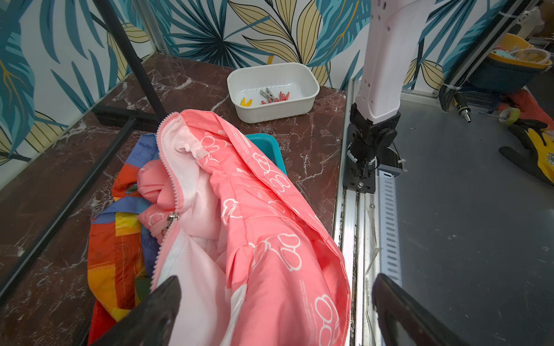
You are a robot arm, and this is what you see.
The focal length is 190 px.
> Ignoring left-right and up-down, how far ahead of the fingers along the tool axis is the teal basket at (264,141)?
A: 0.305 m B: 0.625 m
A
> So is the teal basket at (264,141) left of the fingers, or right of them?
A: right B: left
B
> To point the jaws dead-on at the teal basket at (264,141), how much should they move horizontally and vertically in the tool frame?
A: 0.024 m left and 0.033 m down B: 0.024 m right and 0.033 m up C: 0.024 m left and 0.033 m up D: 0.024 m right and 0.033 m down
A
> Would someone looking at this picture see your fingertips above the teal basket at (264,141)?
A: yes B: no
B
